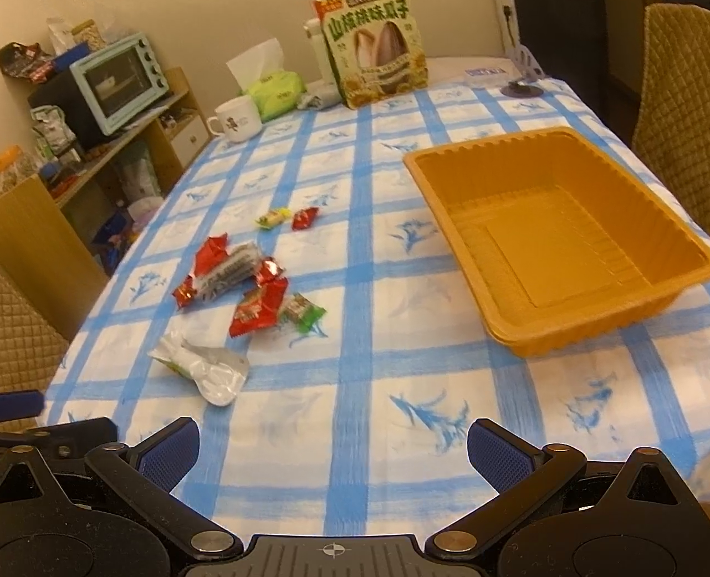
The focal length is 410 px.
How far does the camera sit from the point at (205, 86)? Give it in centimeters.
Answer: 146.5 centimeters.
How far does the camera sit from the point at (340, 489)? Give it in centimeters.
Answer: 25.7 centimeters.
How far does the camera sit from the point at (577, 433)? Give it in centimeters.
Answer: 24.3 centimeters.
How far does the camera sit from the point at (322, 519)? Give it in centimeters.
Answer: 24.3 centimeters.
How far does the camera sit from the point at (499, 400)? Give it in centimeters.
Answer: 27.8 centimeters.
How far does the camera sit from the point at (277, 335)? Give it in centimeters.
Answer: 37.8 centimeters.
